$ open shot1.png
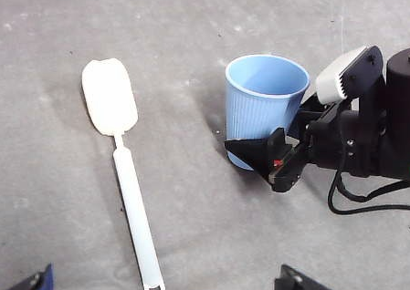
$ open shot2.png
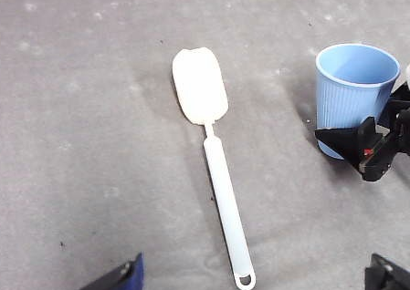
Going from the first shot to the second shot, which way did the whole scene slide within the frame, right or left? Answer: right
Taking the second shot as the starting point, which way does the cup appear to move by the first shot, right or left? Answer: left
